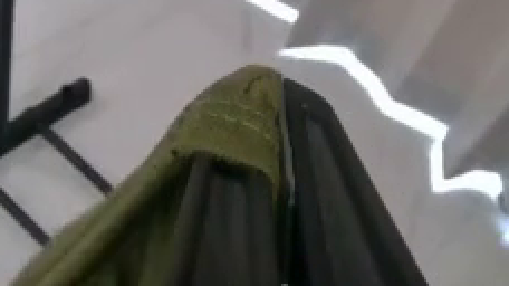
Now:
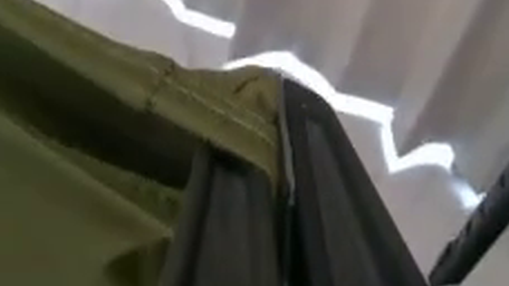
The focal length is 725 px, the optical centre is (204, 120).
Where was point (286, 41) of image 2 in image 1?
[348, 37]
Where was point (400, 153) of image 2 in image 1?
[448, 174]
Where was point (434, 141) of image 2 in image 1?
[484, 169]
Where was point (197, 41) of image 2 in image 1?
[256, 21]
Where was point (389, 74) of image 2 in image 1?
[452, 91]
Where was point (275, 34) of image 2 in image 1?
[338, 28]
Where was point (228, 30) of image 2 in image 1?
[291, 15]
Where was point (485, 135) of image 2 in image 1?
out of view
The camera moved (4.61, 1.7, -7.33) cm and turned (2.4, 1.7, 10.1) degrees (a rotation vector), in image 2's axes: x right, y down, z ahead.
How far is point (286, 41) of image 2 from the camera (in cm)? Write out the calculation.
In image 1: (348, 37)
Lens distortion: small
Corrected for the turn = (348, 37) rotated by (-2.4, -1.7, -10.1) degrees = (311, 46)
Parallax in x = 311 - 286 = 25 px
Pixels from centre = 311 - 204 = 107 px
Depth = (focal length * move right - pixels from centre * move ahead) / parallax = (725 * 4.61 - 107 * (-7.33)) / 25 = (3342.25 - (-784.31)) / 25 = 4126.56 / 25 = 165.1 cm
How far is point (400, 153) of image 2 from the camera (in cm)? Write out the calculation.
In image 1: (448, 174)
Lens distortion: small
Corrected for the turn = (448, 174) rotated by (-2.4, -1.7, -10.1) degrees = (433, 162)
Parallax in x = 433 - 400 = 33 px
Pixels from centre = 433 - 204 = 229 px
Depth = (focal length * move right - pixels from centre * move ahead) / parallax = (725 * 4.61 - 229 * (-7.33)) / 33 = (3342.25 - (-1678.57)) / 33 = 5020.82 / 33 = 152.1 cm
